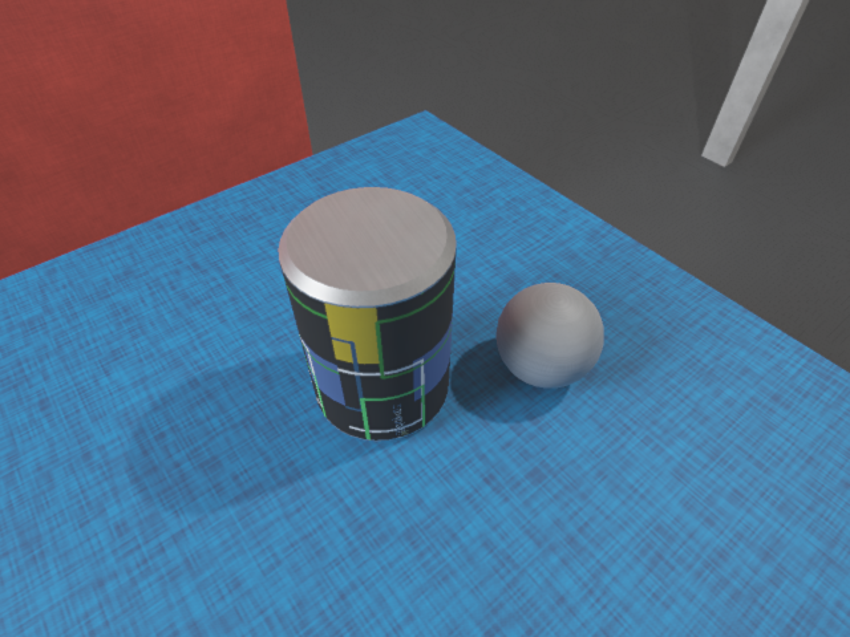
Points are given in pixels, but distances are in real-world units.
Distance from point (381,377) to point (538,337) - 0.082 meters
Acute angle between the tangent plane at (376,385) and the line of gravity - 0 deg
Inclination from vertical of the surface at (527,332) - 42 deg
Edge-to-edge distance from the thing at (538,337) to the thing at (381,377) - 0.026 meters
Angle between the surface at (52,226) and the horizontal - 90 deg
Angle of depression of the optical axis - 48 deg
